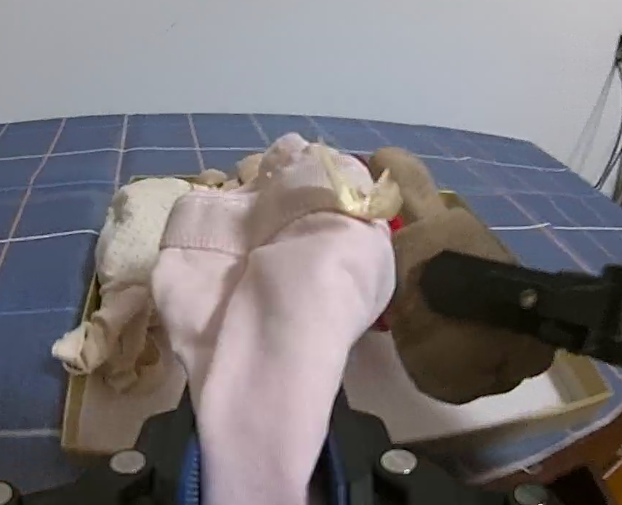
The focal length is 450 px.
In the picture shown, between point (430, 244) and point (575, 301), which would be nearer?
point (575, 301)

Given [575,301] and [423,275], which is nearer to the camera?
[575,301]

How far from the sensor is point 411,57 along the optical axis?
616 millimetres

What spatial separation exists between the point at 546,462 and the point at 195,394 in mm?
214

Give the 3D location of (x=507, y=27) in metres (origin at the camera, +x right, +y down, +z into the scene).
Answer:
(0.338, -0.374, 0.625)

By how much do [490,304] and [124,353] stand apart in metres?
0.158

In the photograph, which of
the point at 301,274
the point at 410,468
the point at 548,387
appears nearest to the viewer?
the point at 410,468

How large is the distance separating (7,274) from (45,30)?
373 millimetres

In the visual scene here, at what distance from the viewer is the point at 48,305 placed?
23.8 centimetres

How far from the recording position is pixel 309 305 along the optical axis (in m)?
0.101

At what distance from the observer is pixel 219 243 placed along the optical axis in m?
0.131

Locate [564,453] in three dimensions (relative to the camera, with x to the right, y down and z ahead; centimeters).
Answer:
(15.5, 11.6, 21.4)

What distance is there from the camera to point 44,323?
22.5 cm

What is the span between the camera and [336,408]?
0.335 feet

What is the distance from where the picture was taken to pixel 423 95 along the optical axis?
66.2cm

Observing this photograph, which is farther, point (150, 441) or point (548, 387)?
point (548, 387)

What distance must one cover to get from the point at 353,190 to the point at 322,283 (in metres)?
0.035

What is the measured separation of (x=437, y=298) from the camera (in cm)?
15.4

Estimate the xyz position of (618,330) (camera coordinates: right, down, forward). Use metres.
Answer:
(0.073, 0.017, 0.085)

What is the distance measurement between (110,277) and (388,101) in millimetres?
553

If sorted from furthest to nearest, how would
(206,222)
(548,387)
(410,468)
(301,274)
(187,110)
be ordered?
(187,110) → (548,387) → (206,222) → (301,274) → (410,468)

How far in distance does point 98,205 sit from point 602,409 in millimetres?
417

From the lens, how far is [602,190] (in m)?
0.898
